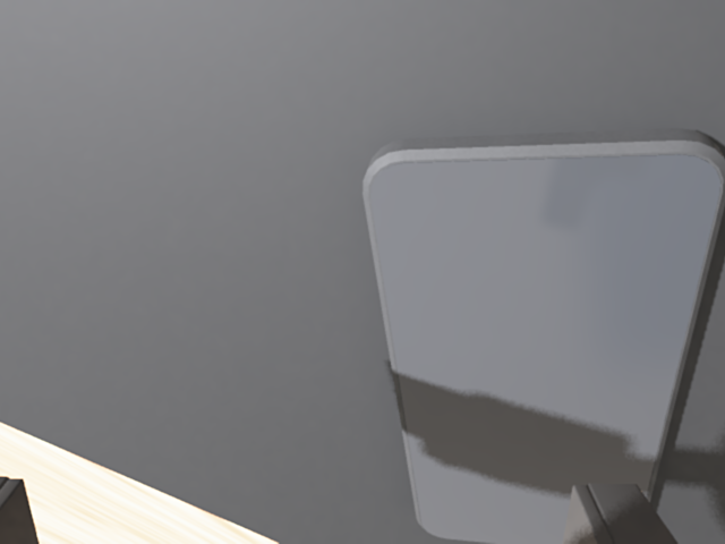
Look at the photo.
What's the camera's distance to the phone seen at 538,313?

13.6 centimetres.

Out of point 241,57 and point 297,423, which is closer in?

Point 241,57.

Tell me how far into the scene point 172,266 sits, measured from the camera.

16.2 centimetres.

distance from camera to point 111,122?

13.7 centimetres.

